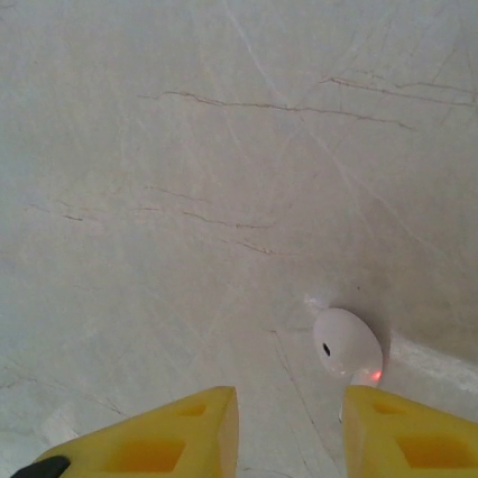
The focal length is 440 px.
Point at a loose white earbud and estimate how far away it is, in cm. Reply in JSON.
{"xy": [346, 347], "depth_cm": 10.9}
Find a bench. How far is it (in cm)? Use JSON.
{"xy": [152, 140], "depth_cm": 12.2}
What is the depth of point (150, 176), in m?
0.13
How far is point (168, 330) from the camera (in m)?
0.14
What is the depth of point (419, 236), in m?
0.10
